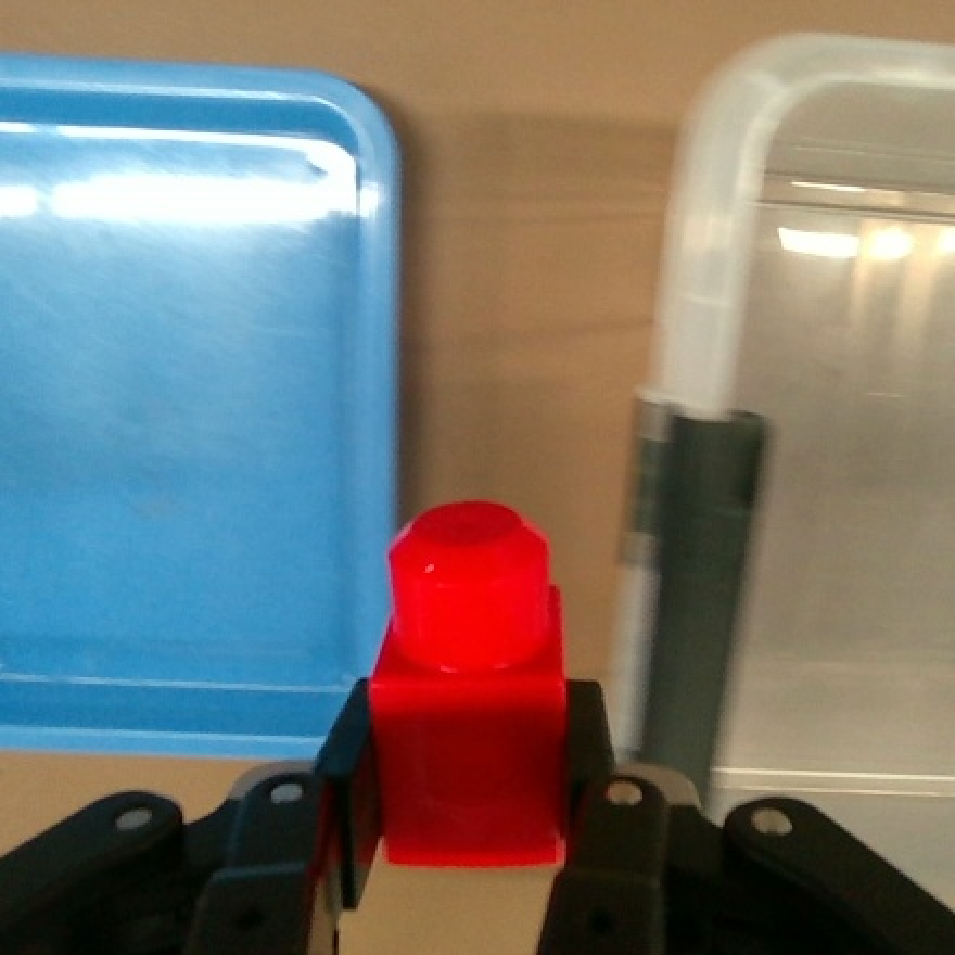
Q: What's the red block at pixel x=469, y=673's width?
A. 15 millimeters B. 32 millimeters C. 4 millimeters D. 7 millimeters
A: B
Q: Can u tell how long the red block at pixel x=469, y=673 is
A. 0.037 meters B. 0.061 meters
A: B
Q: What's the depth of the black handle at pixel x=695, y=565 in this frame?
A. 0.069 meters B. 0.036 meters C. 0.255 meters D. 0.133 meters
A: C
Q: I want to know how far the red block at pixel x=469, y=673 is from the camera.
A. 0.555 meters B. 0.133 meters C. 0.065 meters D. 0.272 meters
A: B
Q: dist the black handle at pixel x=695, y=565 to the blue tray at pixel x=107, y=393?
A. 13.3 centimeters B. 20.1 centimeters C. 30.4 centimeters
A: C
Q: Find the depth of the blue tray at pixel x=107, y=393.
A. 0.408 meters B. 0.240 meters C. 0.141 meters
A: A
